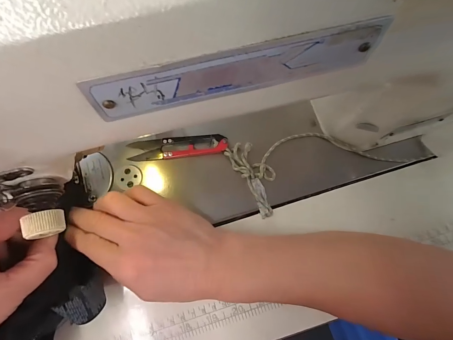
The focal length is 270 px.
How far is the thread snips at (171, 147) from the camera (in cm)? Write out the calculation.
Endpoints: (126, 158), (228, 146)
Actual size ≈ 10.8 cm
Apparent size = √((228 - 126)² + (158 - 146)²) = 103 px
Depth = focal length × actual size / apparent size = 270 × 10.8 / 103 = 28.3 cm
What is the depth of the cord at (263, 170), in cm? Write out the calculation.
Endpoints: (263, 217), (418, 159)
Actual size ≈ 17.1 cm
Apparent size = √((418 - 263)² + (217 - 159)²) = 165 px
Depth = focal length × actual size / apparent size = 270 × 17.1 / 165 = 28.0 cm
